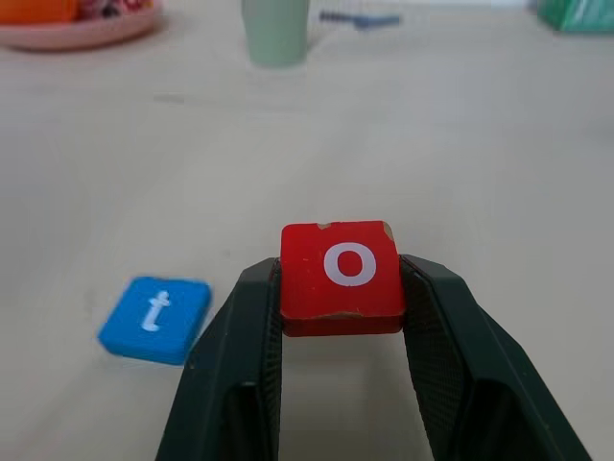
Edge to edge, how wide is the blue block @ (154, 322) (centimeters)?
Around 3.1 centimeters, I'd say.
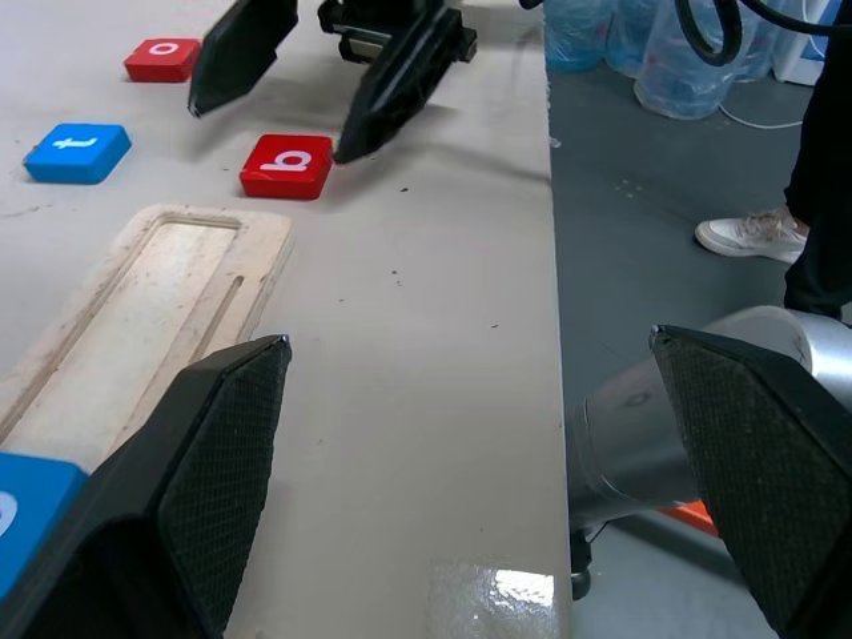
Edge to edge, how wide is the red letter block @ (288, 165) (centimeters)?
Around 3.2 centimeters, I'd say.
